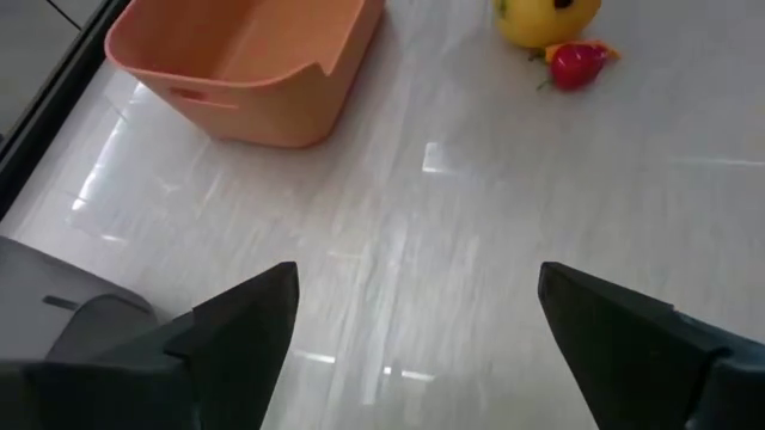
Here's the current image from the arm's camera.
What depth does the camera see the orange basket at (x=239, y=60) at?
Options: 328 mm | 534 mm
328 mm

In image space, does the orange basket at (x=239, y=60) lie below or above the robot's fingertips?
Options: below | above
above

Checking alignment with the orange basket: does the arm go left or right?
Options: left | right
left

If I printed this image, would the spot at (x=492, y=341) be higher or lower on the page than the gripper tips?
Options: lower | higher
lower

